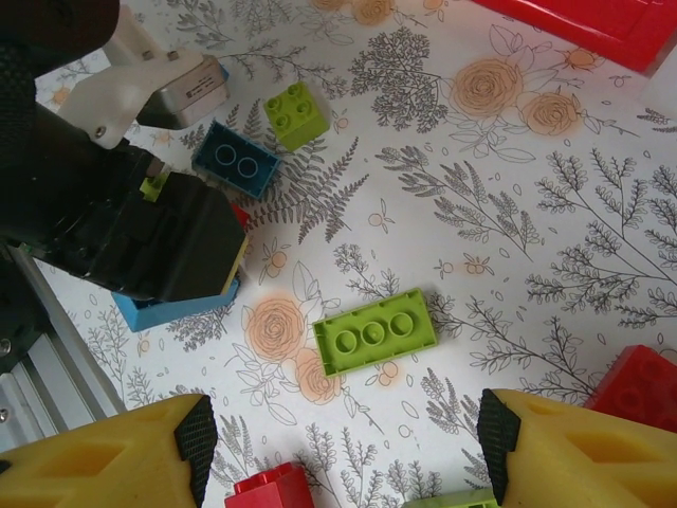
Input: Toward the lime green brick @ (294, 115): must the long blue lego @ (142, 314) shift left or right in the frame?
Output: right
Input: Picture the camera frozen in place: which way must the small blue lego @ (226, 156) move to reach the horizontal centre of the image?
Output: right
Input: do the fingertips overshoot the lime green brick @ (294, 115) when the gripper goes 10cm forward? Return a boolean.
Output: False
Input: vertically in the picture, does the long blue lego @ (142, 314) go down or up to reach the small blue lego @ (226, 156)?
Output: up
Input: Looking at the frame, which way is the long blue lego @ (142, 314) from the lime green brick @ (294, 115), up or down?
Output: down
